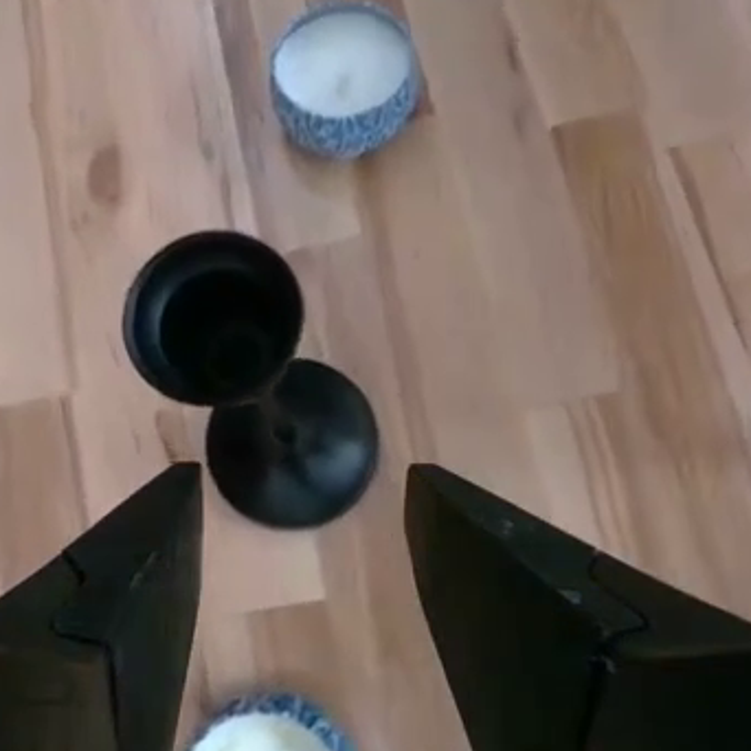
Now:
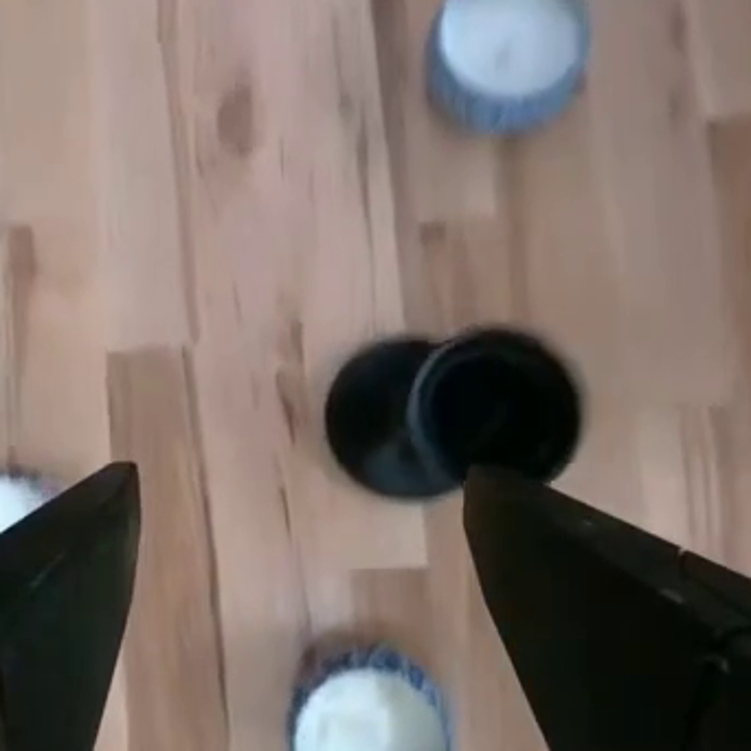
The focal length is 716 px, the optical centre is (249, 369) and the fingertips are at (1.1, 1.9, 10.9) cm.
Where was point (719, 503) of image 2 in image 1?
[623, 494]
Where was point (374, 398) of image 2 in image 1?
[253, 426]
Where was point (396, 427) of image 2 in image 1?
[275, 451]
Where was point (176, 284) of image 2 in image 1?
[54, 335]
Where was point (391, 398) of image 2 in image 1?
[270, 423]
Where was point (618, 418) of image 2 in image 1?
[507, 420]
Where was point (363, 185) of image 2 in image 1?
[229, 221]
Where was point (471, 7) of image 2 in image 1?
[308, 45]
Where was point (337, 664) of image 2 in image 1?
[222, 710]
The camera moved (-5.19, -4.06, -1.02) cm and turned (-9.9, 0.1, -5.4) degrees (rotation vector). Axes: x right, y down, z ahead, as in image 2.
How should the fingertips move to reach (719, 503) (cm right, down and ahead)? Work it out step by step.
Same point in image 1: (623, 494)
Lens distortion: small
With the camera's turn undone = (623, 494) rotated by (9.9, -0.1, 5.4) degrees = (607, 403)
Shift in x = 607 - 719 = -112 px
Pixels from centre = 607 - 249 = 358 px
Depth = (focal length × move right - pixels from centre × move ahead) / shift = (716 × (-5.19) - 358 × (-1.02)) / (-112) = (-3716.04 - (-365.16)) / (-112) = -3350.88 / (-112) = 29.9 cm
Right of the camera ≈ 19.8 cm
Down from the camera ≈ 5.7 cm
Offset = (right, down, depth) - fingertips = (19.8, 5.7, 29.9) - (1.1, 1.9, 10.9) = (18.7, 3.8, 19.0) cm
Between the fingers? no
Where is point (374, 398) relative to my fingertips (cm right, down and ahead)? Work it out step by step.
Same point in image 1: (253, 426)
Lens distortion: small
With the camera's turn undone = (253, 426) rotated by (9.9, -0.1, 5.4) degrees = (252, 302)
Shift in x = 252 - 374 = -122 px
Pixels from centre = 252 - 249 = 3 px
Depth = (focal length × move right - pixels from centre × move ahead) / shift = (716 × (-5.19) - 3 × (-1.02)) / (-122) = (-3716.04 - (-3.06)) / (-122) = -3712.98 / (-122) = 30.4 cm
Right of the camera = (x - centre x) × depth / focal length = (374 - 249) × 30.4 / 716 = 5.3 cm
Down from the camera = (y - centre y) × depth / focal length = (398 - 369) × 30.4 / 716 = 1.2 cm
Offset = (right, down, depth) - fingertips = (5.3, 1.2, 30.4) - (1.1, 1.9, 10.9) = (4.2, -0.7, 19.5) cm
Between the fingers? no
